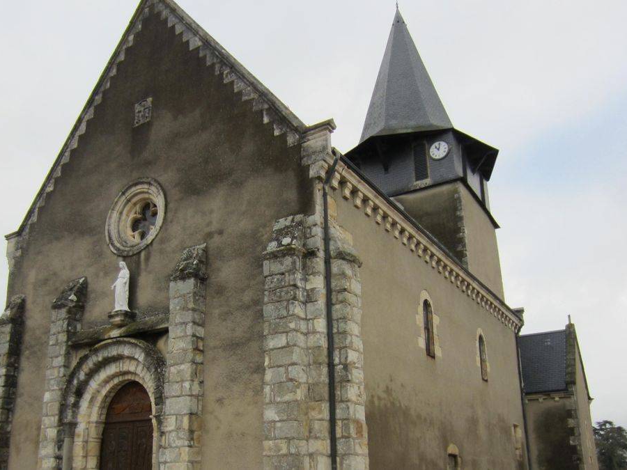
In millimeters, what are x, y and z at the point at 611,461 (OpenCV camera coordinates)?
(21029, 16063, 47282)

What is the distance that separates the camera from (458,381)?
50.5 ft

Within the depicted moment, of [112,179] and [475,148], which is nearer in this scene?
[112,179]

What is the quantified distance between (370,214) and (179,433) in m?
5.14

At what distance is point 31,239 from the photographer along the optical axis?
14.6 metres

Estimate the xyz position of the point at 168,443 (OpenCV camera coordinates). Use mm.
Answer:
(-2264, 3258, 10080)

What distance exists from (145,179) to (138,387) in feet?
13.2

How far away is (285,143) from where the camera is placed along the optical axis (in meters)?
11.0

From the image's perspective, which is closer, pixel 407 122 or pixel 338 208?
pixel 338 208

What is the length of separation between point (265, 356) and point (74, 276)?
18.6ft

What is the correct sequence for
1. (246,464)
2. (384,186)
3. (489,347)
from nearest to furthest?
(246,464) < (489,347) < (384,186)

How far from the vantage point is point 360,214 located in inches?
468

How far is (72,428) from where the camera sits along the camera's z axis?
38.8ft

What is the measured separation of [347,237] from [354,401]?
2.83 meters

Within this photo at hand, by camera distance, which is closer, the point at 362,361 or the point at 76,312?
the point at 362,361

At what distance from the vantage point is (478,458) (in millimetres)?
15633

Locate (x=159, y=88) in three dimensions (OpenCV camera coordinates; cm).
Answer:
(-317, -302, 1332)

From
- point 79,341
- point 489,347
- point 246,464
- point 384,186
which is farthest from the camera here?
point 384,186

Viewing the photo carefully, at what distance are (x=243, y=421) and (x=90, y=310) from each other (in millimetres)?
4660

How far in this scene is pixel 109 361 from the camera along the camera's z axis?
38.4 ft

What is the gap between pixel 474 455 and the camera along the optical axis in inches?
605

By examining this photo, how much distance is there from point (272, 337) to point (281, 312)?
0.40 metres

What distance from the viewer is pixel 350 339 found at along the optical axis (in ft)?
32.1
